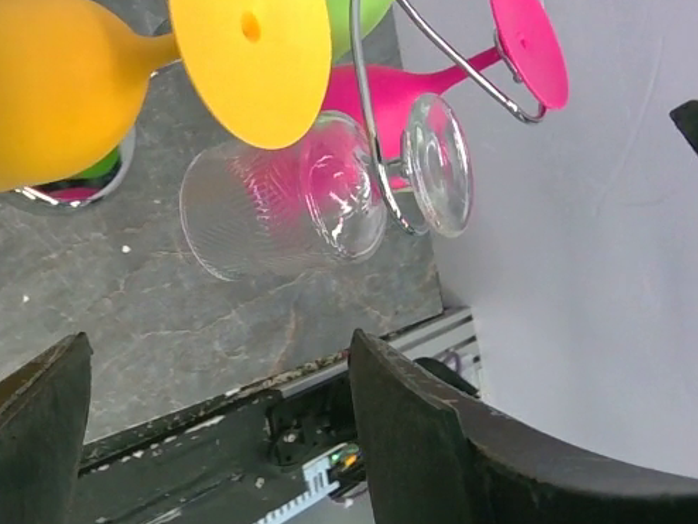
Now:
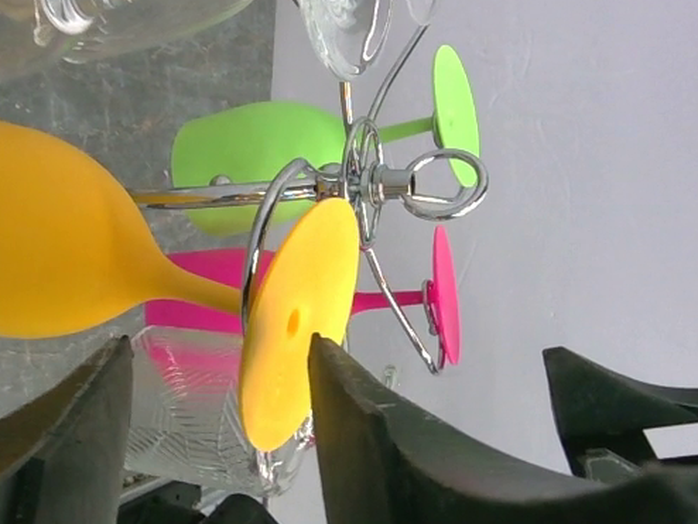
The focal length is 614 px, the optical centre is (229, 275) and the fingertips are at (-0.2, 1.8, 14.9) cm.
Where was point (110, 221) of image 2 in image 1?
[102, 28]
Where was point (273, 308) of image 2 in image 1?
[201, 2]
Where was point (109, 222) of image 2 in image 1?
[101, 30]
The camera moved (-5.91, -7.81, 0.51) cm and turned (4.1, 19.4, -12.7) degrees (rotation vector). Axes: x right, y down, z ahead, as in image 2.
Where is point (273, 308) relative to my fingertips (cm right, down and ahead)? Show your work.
Match in image 1: (201, 2)
Lens distortion: small
Corrected for the turn = (201, 2) rotated by (-4.1, -19.4, 12.7) degrees = (47, 16)
Disparity in y = 16 - 308 = -292 px
Pixels from centre = 16 - 275 = -259 px
Depth = (focal length × move down - pixels from centre × move ahead) / disparity = (614 × (-7.81) - (-259) × 0.51) / (-292) = (-4795.34 - (-132.09)) / (-292) = -4663.25 / (-292) = 16.0 cm
Right of the camera = (x - centre x) × depth / focal length = (273 - 229) × 16.0 / 614 = 1.1 cm
Down from the camera = (y - centre y) × depth / focal length = (308 - 275) × 16.0 / 614 = 0.9 cm
Offset = (right, down, depth) - fingertips = (1.1, 0.9, 16.0) - (-0.2, 1.8, 14.9) = (1.3, -0.9, 1.1) cm
Between the fingers? maybe
